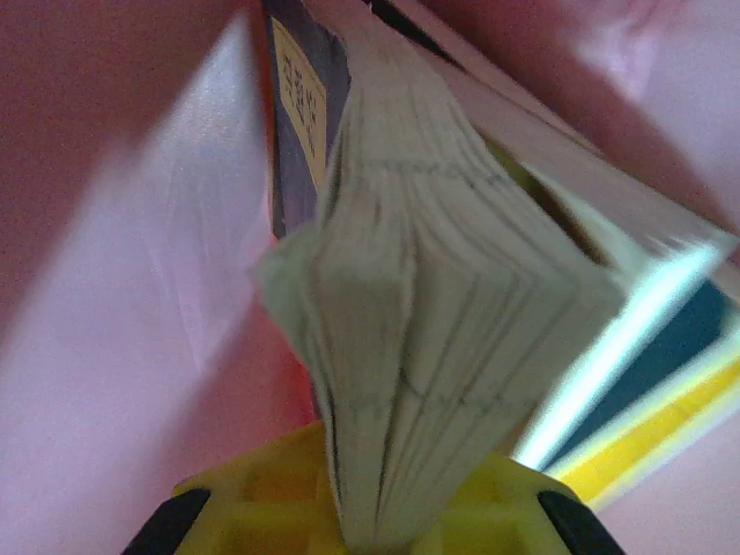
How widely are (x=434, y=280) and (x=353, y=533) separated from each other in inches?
1.35

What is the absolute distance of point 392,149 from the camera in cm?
6.6

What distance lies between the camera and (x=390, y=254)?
0.05 meters

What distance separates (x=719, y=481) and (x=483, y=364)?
139 millimetres

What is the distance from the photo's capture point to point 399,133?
0.226 ft

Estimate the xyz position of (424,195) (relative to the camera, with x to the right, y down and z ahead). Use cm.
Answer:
(0.7, -1.0, 5.9)

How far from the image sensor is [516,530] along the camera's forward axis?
0.189 feet

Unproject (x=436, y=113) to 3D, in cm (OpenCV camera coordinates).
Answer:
(1.1, -2.6, 7.1)

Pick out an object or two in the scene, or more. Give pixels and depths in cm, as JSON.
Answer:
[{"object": "thick book", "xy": [439, 347], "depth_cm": 5.0}]

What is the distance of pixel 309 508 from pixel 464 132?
0.189ft

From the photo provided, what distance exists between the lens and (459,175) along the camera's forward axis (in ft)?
0.20

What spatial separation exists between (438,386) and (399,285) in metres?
0.01

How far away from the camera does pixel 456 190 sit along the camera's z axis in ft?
0.20

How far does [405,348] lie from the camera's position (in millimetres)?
51

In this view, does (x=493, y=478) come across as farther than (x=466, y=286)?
Yes

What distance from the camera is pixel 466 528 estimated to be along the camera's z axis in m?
0.06
